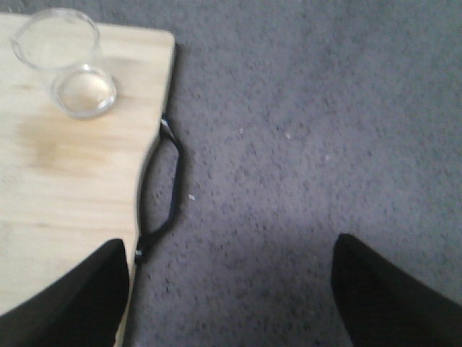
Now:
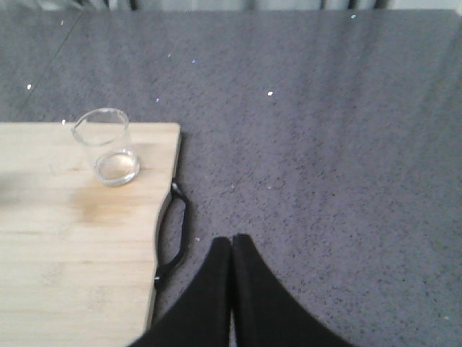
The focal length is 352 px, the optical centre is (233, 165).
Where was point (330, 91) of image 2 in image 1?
[378, 5]
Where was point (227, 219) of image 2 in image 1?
[232, 175]
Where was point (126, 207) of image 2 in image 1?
[98, 150]
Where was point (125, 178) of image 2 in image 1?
[96, 108]
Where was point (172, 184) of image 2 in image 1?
[162, 122]
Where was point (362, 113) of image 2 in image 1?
[415, 42]
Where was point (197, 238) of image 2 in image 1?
[191, 196]
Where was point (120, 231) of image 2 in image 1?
[89, 185]
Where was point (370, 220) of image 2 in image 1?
[412, 193]
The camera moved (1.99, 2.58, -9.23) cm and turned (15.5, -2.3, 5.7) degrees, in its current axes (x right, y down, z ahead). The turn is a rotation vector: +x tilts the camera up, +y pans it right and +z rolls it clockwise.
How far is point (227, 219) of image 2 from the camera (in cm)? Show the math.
In image 1: (232, 175)
Lens distortion: small
With the camera's turn undone = (232, 175) rotated by (-15.5, 2.3, -5.7) degrees = (252, 273)
Shift in y = 273 - 219 = 54 px
Pixels from centre = 273 - 165 = 108 px
Depth = (focal length * move down - pixels from centre * move ahead) / shift = (352 * 2.58 - 108 * (-9.23)) / 54 = (908.16 - (-996.84)) / 54 = 1905 / 54 = 35.3 cm
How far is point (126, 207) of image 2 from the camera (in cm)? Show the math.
In image 1: (98, 150)
Lens distortion: small
With the camera's turn undone = (98, 150) rotated by (-15.5, 2.3, -5.7) degrees = (114, 259)
Shift in y = 259 - 207 = 52 px
Pixels from centre = 259 - 165 = 94 px
Depth = (focal length * move down - pixels from centre * move ahead) / shift = (352 * 2.58 - 94 * (-9.23)) / 52 = (908.16 - (-867.62)) / 52 = 1775.78 / 52 = 34.1 cm
